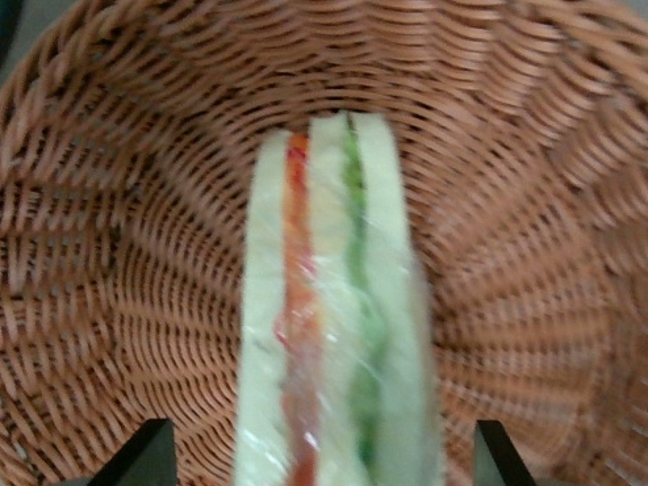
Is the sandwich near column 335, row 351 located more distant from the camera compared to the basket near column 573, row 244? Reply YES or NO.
NO.
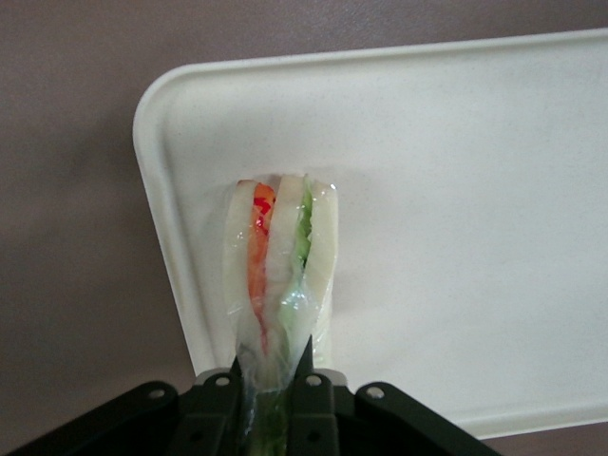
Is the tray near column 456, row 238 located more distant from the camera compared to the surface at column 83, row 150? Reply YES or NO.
YES.
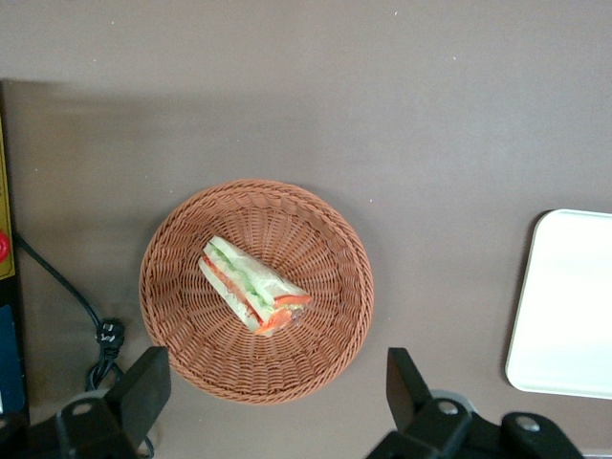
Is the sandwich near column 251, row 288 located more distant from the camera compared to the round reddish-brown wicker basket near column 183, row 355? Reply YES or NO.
NO.
